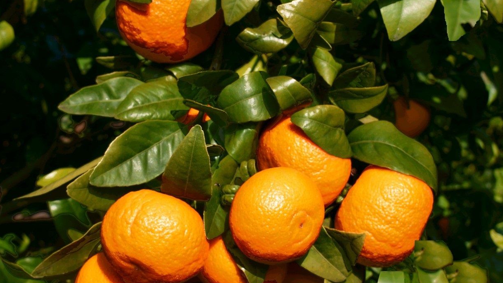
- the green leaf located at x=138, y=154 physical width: 1.4 in
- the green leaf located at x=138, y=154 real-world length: 2.7 in
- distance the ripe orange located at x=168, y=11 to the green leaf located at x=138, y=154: 3.7 in
